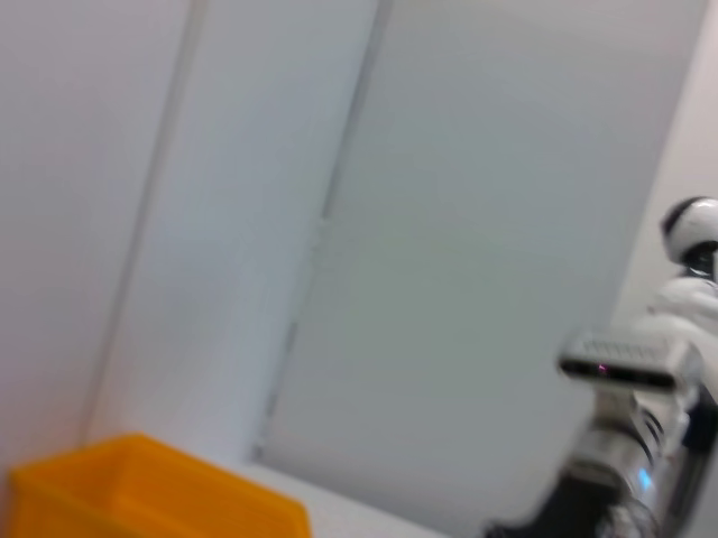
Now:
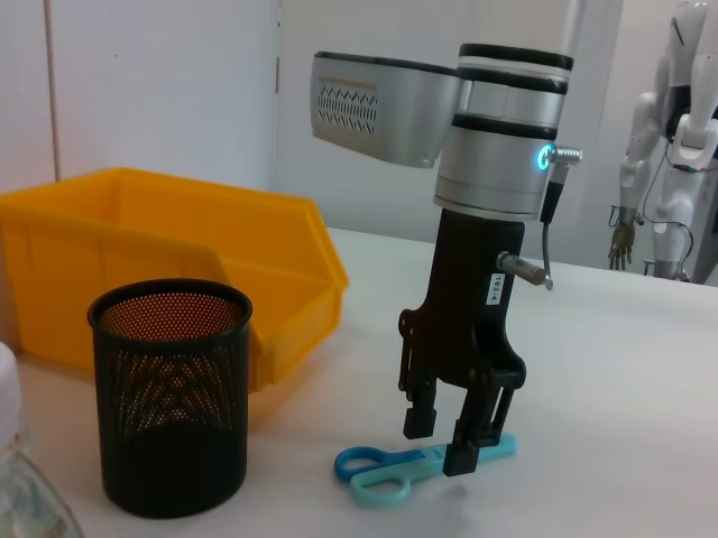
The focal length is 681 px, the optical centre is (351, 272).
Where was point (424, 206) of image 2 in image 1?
[408, 483]
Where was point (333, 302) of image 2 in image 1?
out of view
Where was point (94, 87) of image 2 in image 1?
[140, 365]
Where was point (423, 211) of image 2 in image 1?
[406, 487]
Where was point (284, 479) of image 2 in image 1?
out of view
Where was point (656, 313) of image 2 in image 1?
out of view
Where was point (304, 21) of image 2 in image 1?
[328, 298]
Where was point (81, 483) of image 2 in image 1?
out of view
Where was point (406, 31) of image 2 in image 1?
[415, 325]
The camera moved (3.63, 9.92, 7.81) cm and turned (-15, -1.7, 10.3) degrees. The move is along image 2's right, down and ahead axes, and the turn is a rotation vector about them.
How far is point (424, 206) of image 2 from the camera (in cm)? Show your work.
Same point in image 1: (408, 483)
Lens distortion: small
With the camera's turn undone = (408, 483) rotated by (15, 1.7, -10.3) degrees = (445, 285)
Disparity in y = 285 - 206 = 79 px
Pixels from centre = 285 - 272 = 13 px
Depth = (focal length × move down - pixels from centre × move ahead) / disparity = (681 × 9.92 - 13 × 7.81) / 79 = (6755.52 - 101.53) / 79 = 6653.99 / 79 = 84.2 cm
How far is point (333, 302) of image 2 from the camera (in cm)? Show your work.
Same point in image 1: out of view, so can't triangulate
Depth by eye ≈ 51.3 cm
